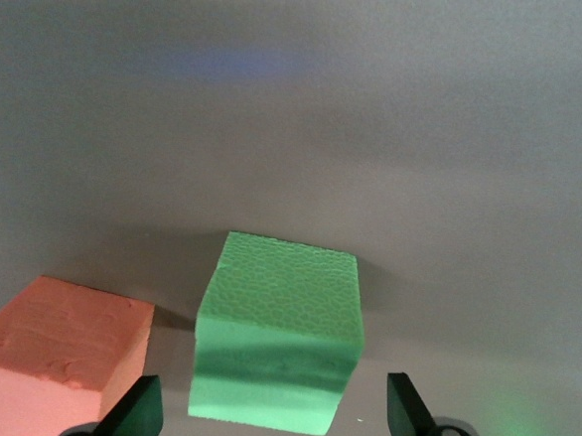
To be in line with the orange block at x=60, y=358, the fingertips should slide 9.4 cm to the left.
In the left-right direction, the green block at x=278, y=334 is displaced from the claw by 0.3 cm to the right.
In the gripper frame, the vertical correction needed to align with the green block at x=278, y=334 is 3.3 cm up.
